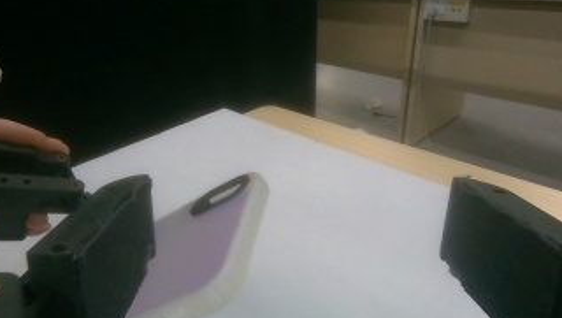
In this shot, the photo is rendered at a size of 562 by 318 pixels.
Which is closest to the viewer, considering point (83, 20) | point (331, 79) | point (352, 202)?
point (352, 202)

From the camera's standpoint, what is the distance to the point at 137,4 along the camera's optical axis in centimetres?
121.0

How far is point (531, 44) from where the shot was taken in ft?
4.508

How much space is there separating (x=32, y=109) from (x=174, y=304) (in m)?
1.121

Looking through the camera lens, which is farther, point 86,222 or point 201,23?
point 201,23

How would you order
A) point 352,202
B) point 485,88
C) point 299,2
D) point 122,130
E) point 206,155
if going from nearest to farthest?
point 352,202, point 206,155, point 122,130, point 299,2, point 485,88

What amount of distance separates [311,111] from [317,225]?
1.237 meters

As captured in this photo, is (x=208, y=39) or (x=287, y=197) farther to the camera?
(x=208, y=39)

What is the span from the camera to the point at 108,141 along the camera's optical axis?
1.220m

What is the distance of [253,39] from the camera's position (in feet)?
4.953

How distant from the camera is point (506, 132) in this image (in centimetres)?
197.7

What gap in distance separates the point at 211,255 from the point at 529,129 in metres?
2.275

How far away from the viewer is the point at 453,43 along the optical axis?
1.541 metres

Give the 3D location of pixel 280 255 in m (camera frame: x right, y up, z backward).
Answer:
(-0.001, -0.081, -0.316)

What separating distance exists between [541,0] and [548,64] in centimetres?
21.2

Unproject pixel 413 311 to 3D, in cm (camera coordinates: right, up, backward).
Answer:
(9.1, -10.5, -26.0)

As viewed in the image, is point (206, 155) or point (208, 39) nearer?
point (206, 155)

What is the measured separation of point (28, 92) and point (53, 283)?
116.0 centimetres

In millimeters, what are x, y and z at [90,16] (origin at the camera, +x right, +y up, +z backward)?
(-560, 418, -1104)

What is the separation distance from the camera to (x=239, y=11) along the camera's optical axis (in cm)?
147.3

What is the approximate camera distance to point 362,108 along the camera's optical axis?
2329 millimetres

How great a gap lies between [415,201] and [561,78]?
4.356 ft

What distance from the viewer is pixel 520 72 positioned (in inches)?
56.32
